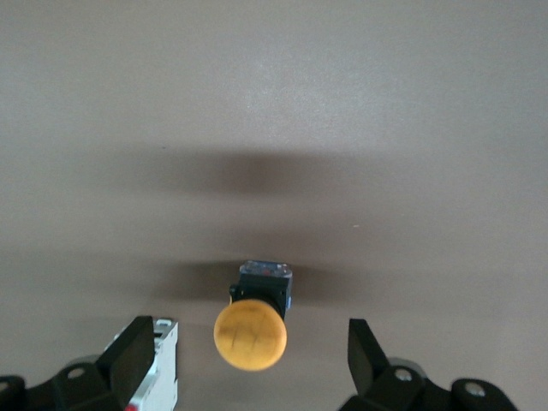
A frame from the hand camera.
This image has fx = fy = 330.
(1) I want to know how far the point at <84, 249> is from the camera. Tell me briefly.
Solution: 0.249 m from the camera.
(2) I want to know how far the point at <245, 128> is from the camera. Tell me briefly.
Solution: 0.228 m from the camera.
(3) I want to know how far the yellow button at <250, 333> is from the camera. Tell me briefly.
Solution: 0.171 m from the camera.
(4) I want to know how far the point at <88, 79> is from the camera. Tell me briefly.
Solution: 0.225 m from the camera.
(5) I want to know how far the point at <518, 319> is from the camera. Tell me briefly.
Solution: 0.248 m from the camera.
(6) I want to know how far the point at <353, 385> is from the camera. Tell me briefly.
Solution: 0.264 m from the camera.
(7) i need the depth for the point at <93, 357>
Answer in a sentence.
Solution: The point at <93, 357> sits about 0.250 m away.
(8) Camera-to-point at <392, 360> range? Tell me briefly.
Solution: 0.267 m or so.
